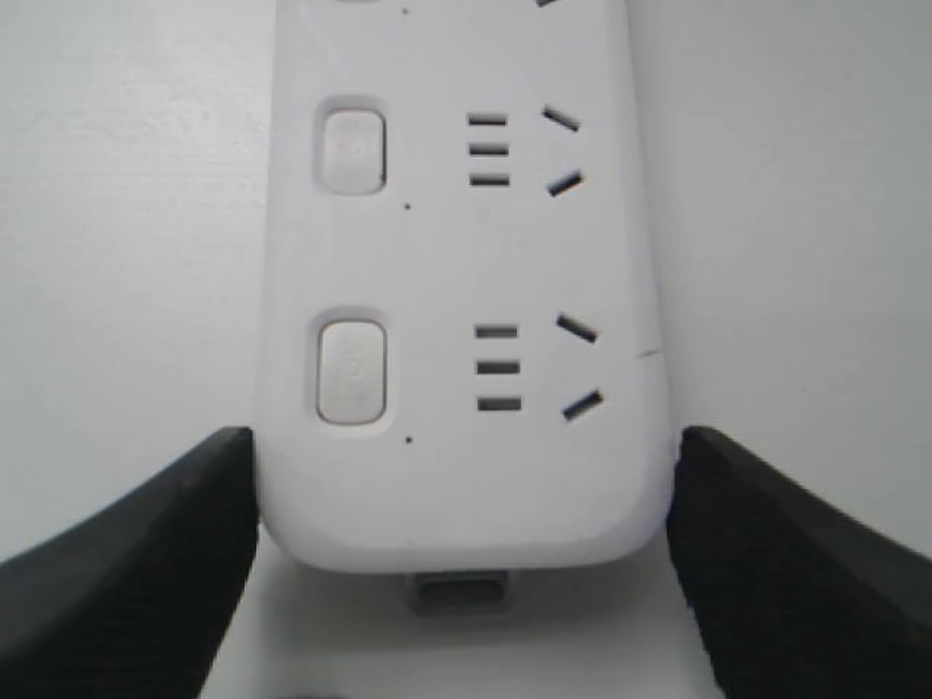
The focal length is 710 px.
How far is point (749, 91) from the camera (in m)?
0.183
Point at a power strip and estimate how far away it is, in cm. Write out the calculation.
Pixel: (460, 415)
Edge pixels: (265, 286), (653, 286)
Size in pixels = 653 − 265 = 388 px
Physical size ≈ 7.0 cm
Distance = focal length × physical size ÷ size in pixels = 710 × 7.0 ÷ 388 = 12.8 cm
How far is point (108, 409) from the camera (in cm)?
14.6
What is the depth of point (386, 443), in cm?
11.9
